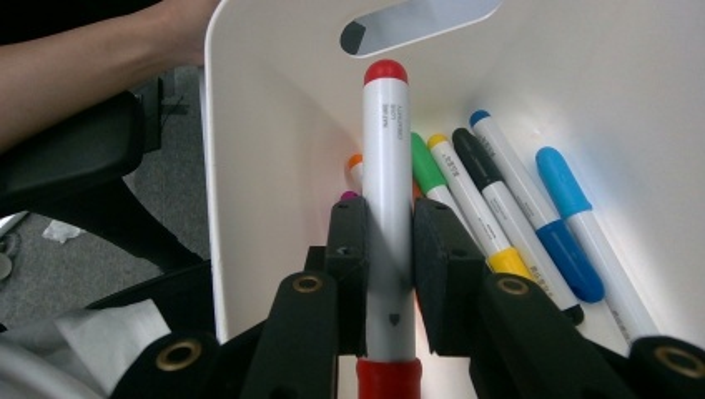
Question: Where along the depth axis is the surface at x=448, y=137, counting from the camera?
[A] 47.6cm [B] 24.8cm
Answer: B

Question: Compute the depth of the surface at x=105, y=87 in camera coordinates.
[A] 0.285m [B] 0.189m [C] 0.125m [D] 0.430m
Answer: A

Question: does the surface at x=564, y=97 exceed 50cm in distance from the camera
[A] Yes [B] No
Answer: B

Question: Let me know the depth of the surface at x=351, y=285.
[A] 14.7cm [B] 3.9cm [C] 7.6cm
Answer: C

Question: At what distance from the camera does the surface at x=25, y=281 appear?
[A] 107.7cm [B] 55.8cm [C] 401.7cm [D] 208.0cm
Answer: A

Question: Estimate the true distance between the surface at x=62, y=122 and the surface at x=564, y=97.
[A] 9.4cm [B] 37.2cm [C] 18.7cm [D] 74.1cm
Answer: B

